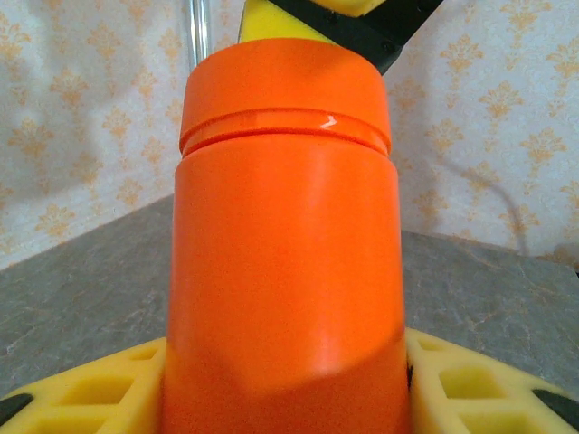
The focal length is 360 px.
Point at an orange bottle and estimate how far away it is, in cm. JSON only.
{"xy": [286, 336], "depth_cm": 5.8}
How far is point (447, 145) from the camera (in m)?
0.59
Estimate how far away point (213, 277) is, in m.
0.06
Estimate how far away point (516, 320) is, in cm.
40.8
